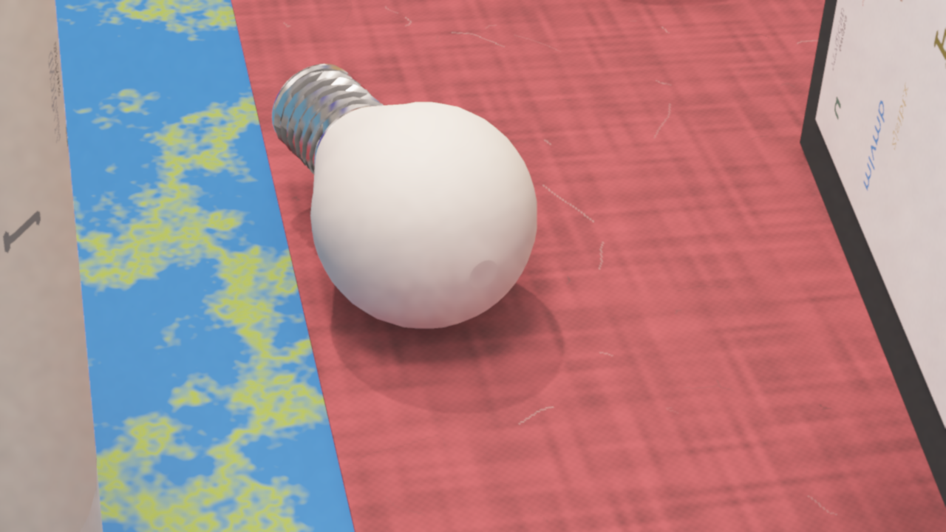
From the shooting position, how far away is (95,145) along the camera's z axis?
0.53m

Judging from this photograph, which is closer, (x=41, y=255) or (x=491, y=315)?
(x=41, y=255)

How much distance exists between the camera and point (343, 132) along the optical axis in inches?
18.01

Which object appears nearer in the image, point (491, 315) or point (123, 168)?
point (491, 315)

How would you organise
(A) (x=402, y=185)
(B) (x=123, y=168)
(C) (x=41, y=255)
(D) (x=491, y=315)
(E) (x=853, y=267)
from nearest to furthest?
1. (C) (x=41, y=255)
2. (E) (x=853, y=267)
3. (A) (x=402, y=185)
4. (D) (x=491, y=315)
5. (B) (x=123, y=168)

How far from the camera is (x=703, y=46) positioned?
0.59 m

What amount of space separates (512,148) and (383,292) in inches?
1.88

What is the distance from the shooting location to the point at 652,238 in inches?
19.87

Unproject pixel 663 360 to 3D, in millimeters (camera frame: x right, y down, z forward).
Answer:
(47, 23, 462)

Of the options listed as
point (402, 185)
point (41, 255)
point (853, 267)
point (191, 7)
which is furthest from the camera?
point (191, 7)

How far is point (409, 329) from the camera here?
1.532 ft

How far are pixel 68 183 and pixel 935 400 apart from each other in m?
0.15

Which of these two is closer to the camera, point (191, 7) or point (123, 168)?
point (123, 168)

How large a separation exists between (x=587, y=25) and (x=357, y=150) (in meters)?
0.18

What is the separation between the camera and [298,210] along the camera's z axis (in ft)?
1.66

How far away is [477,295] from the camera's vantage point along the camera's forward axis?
44.4 centimetres

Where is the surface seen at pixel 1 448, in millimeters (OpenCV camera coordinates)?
(-79, 31, 315)

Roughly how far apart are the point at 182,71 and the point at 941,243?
1.062 feet

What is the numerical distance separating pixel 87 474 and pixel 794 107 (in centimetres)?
28.6

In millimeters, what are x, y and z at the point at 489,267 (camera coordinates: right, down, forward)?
(4, 0, 441)

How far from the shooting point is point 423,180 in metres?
0.43

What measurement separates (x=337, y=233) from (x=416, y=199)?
0.02 m

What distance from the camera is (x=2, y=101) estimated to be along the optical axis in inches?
11.19
